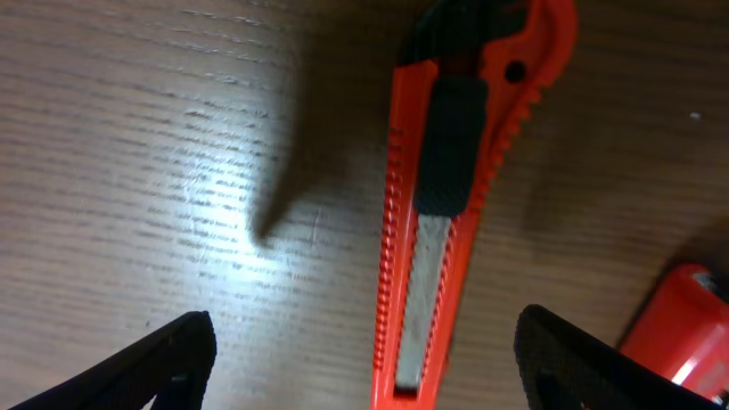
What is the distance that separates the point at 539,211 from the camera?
0.108 meters

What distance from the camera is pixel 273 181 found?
0.349 ft

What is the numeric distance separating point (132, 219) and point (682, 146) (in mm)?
159

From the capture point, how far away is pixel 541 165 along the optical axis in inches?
3.99

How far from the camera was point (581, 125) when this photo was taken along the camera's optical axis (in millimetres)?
96

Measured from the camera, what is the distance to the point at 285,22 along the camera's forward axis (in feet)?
0.288

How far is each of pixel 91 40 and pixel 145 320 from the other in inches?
3.67

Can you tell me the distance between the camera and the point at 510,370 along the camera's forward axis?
137mm

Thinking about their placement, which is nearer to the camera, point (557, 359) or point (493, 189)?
point (557, 359)

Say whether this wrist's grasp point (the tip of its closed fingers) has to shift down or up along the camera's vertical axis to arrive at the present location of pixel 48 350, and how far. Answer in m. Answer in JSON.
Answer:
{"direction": "down", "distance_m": 0.022}

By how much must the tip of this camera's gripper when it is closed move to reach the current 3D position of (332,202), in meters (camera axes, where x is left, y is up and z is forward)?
(0.008, 0.035, 0.014)

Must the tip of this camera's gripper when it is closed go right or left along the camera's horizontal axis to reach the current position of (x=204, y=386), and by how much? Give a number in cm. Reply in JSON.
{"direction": "left", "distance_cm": 4.0}

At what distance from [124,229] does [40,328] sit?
0.063 metres

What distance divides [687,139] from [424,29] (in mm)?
78

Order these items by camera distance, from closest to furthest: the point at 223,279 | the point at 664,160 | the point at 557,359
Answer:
the point at 557,359 < the point at 664,160 < the point at 223,279

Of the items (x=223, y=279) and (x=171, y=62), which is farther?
(x=223, y=279)

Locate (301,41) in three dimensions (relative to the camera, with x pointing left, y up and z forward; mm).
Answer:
(15, 39, 90)

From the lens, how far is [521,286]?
12.0 centimetres

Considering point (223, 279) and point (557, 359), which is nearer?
point (557, 359)

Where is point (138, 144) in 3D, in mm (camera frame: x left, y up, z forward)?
(62, 17, 102)

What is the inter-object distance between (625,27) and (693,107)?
0.095 feet

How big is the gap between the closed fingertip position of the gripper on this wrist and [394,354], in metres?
0.033

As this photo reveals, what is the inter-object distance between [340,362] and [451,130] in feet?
0.321

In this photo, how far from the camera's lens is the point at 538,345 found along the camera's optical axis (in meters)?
0.085

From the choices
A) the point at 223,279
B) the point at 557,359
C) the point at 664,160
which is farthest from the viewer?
the point at 223,279

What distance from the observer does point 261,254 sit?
0.118 m

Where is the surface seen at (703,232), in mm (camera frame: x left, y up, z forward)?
(-102, -9, 109)
